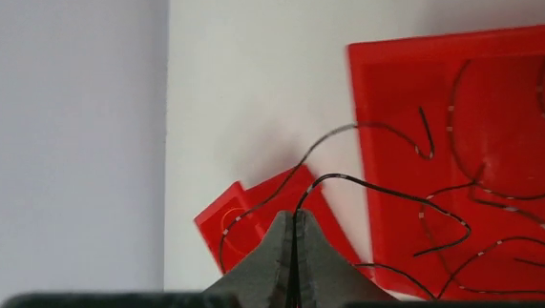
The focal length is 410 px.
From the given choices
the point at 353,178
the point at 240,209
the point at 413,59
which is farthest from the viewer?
the point at 240,209

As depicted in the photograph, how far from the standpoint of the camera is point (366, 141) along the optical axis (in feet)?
0.688

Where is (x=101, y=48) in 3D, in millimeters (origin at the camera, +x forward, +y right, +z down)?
(490, -195, -121)

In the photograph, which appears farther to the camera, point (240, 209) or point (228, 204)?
point (240, 209)

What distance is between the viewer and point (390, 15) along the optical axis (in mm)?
263

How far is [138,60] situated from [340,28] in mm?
316

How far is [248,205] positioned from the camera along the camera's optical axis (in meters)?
0.328

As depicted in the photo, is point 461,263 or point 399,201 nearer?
point 399,201

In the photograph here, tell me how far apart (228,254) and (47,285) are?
44.4 centimetres

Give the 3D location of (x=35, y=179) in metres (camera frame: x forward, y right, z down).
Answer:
(0.549, -0.304, 0.034)

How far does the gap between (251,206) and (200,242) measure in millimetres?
357

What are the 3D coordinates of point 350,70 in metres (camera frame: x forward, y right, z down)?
(0.202, 0.039, -0.041)

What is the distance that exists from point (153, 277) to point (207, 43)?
0.618 meters

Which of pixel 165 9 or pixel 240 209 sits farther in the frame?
pixel 165 9

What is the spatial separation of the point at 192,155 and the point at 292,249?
0.481 m

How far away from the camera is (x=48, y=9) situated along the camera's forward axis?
1.416 ft

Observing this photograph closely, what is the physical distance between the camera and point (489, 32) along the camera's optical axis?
14.8 cm

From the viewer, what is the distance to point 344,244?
0.363 m

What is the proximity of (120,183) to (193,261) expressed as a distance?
18.3cm

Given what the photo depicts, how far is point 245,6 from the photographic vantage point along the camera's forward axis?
37.5cm

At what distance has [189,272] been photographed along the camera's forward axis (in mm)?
753

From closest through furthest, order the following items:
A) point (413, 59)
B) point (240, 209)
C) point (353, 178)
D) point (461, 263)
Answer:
point (413, 59)
point (461, 263)
point (353, 178)
point (240, 209)

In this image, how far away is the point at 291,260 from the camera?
0.095 metres
